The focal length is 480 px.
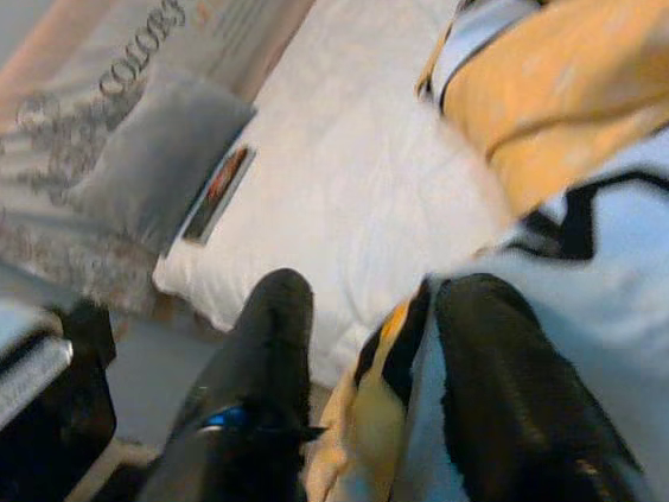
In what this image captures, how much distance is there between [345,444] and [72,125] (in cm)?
119.0

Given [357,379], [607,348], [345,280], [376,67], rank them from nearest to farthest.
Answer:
[607,348]
[357,379]
[345,280]
[376,67]

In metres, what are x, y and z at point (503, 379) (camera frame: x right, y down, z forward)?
(0.024, 0.018, 0.068)

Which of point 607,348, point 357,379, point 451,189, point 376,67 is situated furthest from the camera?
point 376,67

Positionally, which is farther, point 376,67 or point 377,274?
point 376,67

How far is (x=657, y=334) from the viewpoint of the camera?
0.088 m

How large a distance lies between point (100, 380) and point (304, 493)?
2.88 inches

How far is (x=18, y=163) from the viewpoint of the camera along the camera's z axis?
1047 mm

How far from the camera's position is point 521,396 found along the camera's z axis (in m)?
0.064

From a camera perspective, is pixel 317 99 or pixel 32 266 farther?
pixel 32 266

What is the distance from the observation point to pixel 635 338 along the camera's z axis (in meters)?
0.090

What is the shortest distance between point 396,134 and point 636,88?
1.028 ft

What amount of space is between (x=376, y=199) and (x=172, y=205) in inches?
26.56

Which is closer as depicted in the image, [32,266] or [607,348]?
[607,348]

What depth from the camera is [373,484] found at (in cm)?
9.0

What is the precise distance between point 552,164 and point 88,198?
41.04 inches

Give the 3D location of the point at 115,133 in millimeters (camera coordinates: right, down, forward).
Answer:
(-468, -251, 1021)

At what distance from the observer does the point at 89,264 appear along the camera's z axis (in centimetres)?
109.2

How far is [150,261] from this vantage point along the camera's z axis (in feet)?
3.730

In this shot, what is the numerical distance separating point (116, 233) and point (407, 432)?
3.735 feet

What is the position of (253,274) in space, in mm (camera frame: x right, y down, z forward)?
(-113, 33, 668)

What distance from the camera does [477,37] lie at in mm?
349

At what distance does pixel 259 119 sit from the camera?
1050 mm
